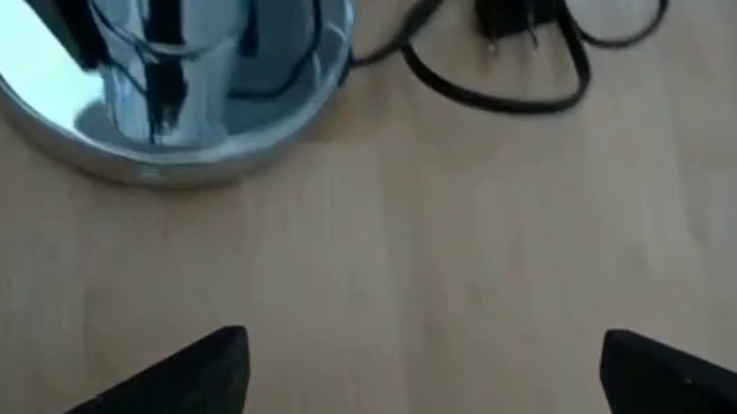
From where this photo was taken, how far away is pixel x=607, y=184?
It's roughly 8.8 inches from the lens.
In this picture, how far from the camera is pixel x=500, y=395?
Around 7.3 inches.
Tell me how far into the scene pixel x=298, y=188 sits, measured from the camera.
Close to 7.0 inches.
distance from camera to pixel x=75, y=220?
Around 6.1 inches.
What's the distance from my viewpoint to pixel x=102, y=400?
2.9 inches from the camera.
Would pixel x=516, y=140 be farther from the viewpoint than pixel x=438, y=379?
yep
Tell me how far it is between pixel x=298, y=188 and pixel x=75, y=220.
They're about 2.5 inches apart.
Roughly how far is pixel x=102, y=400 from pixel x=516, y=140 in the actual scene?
Close to 6.8 inches.
